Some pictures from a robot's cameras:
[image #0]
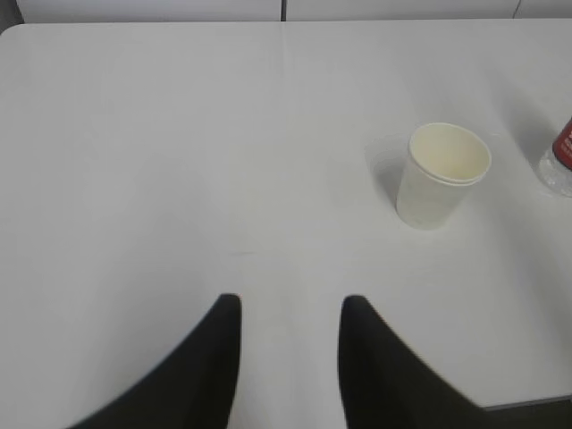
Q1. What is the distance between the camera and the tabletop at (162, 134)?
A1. The depth is 50.4 centimetres.

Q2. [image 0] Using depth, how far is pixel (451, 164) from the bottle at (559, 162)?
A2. roughly 13.9 centimetres

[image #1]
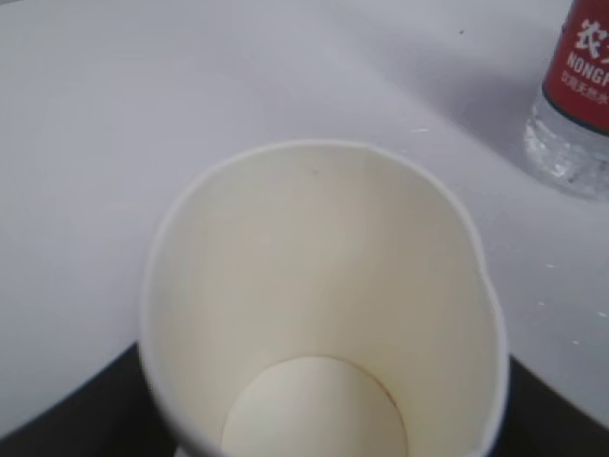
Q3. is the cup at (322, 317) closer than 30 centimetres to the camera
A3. Yes

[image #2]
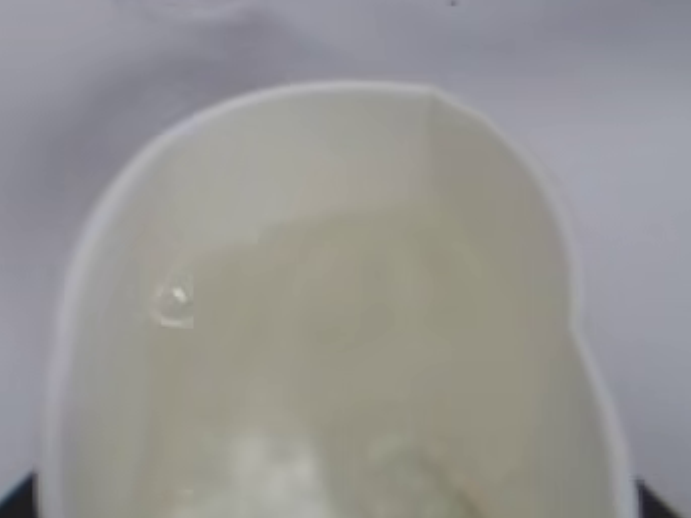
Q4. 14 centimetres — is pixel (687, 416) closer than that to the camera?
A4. No

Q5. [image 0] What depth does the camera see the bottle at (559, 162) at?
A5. That's 45.0 centimetres.

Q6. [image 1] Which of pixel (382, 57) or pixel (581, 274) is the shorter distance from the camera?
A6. Pixel (581, 274), I think.

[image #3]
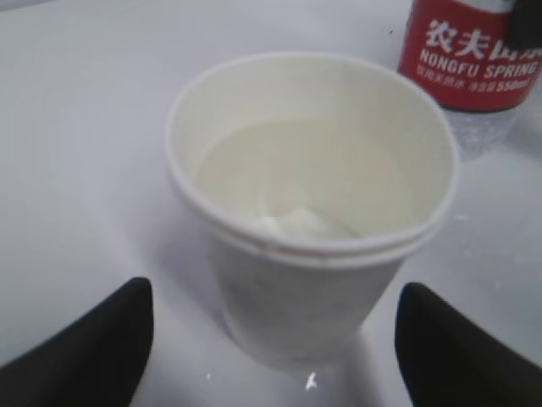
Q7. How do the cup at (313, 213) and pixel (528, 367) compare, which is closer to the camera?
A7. Should be pixel (528, 367).

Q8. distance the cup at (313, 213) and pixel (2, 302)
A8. Roughly 12.3 centimetres in a straight line.

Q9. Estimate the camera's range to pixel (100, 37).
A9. It's 31.9 centimetres away.

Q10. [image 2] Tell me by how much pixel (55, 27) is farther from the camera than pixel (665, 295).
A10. Approximately 10.8 centimetres.

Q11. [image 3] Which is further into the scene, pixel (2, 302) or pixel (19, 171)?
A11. Pixel (19, 171).

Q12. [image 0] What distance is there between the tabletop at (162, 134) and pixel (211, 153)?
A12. Looks like 6.5 centimetres.

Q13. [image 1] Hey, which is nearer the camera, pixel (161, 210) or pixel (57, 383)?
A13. Pixel (57, 383) is nearer.

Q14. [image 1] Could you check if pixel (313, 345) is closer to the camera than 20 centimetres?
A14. Yes

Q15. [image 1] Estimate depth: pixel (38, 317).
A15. 18.6 centimetres or so.

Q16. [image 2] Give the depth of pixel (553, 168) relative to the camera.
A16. Roughly 29.2 centimetres.

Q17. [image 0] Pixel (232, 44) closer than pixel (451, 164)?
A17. No

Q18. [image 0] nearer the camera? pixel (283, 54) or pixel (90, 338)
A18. Pixel (90, 338), it seems.

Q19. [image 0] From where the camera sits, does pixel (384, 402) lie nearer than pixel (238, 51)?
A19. Yes

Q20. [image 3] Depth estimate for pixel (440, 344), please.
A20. Around 9.4 centimetres.

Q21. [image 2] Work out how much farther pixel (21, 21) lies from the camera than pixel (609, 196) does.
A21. Roughly 8.5 centimetres.

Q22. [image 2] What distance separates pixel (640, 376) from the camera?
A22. Roughly 24.1 centimetres from the viewpoint.

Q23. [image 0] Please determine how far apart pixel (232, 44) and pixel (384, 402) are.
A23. My estimate is 61.8 centimetres.

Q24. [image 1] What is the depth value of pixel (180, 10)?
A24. Pixel (180, 10) sits about 36.1 centimetres away.

